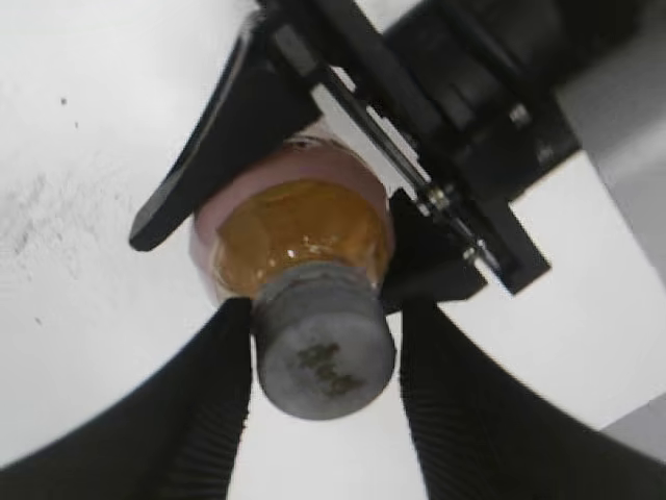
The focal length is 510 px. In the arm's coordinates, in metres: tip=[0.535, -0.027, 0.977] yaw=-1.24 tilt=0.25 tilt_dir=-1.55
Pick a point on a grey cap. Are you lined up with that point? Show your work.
Grey cap: at (325, 359)
Where the gripper would land: (330, 337)
Error right in the picture: about -0.005 m
Error up in the picture: about 0.012 m (measured in the arm's xy plane; from this camera angle, the point appears below the landing spot)
Picture right, in the arm's axes = (cos(yaw), sin(yaw)) = (cos(-1.24), sin(-1.24)) = (0.325, -0.946)
Picture up, in the arm's axes = (-sin(yaw), cos(yaw)) = (0.946, 0.325)
Move = error right * picture right + error up * picture up = -0.005 * (0.325, -0.946) + 0.012 * (0.946, 0.325) = (0.010, 0.009) m
Goal = tip + move = (0.535, -0.027) + (0.010, 0.009) = (0.545, -0.018) m
Distance to move = sqrt(0.010^2 + 0.009^2) = 0.013 m
Lined up (within 0.02 m)? 0.013 < 0.02, so yes
